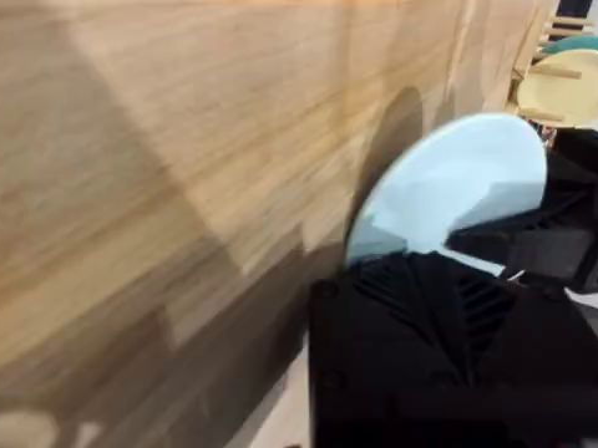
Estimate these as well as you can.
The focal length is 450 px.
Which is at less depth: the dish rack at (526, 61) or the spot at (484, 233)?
the spot at (484, 233)
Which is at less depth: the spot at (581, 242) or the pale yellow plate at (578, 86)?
the spot at (581, 242)
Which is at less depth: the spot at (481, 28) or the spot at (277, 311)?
the spot at (277, 311)
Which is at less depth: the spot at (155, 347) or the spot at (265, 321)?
the spot at (155, 347)
